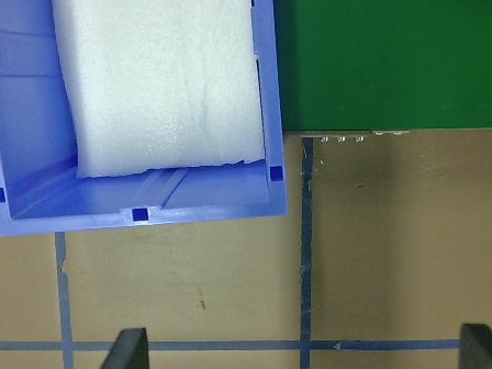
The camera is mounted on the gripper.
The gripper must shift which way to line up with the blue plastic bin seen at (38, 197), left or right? left
